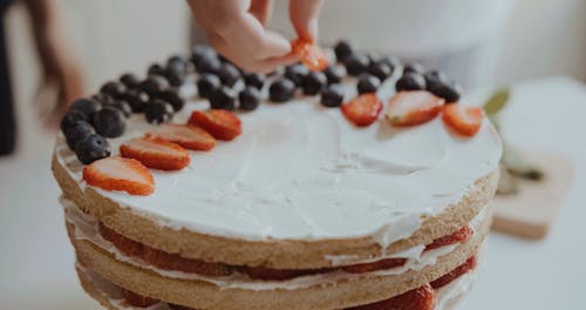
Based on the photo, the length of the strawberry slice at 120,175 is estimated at 3.2 centimetres.
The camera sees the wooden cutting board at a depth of 73.7 centimetres.
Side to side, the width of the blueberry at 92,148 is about 1.6 centimetres.
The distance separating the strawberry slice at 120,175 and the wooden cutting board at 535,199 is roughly 28.9 centimetres.
